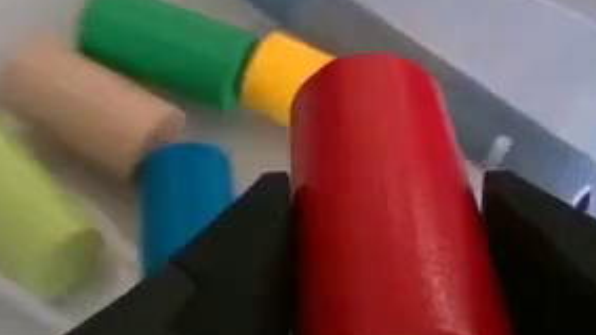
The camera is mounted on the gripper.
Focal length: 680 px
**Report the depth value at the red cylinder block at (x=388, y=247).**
Somewhere near 86 mm.

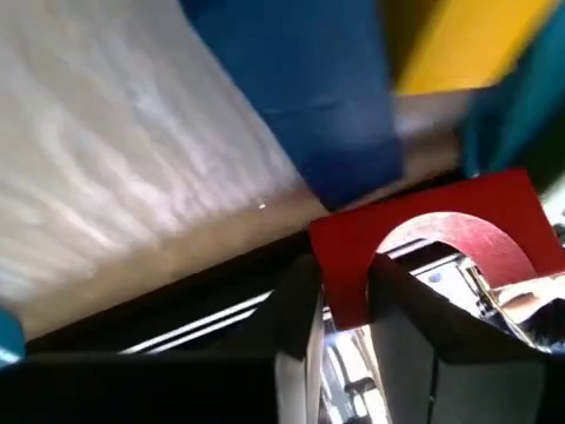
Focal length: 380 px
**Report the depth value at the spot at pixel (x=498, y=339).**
Somewhere near 59 mm.

